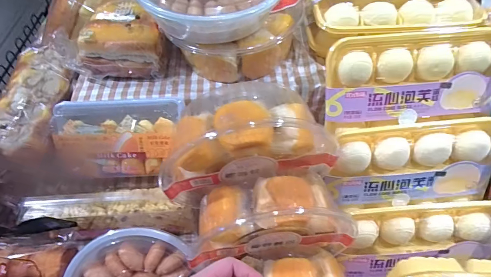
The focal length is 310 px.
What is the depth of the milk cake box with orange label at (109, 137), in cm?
49.6
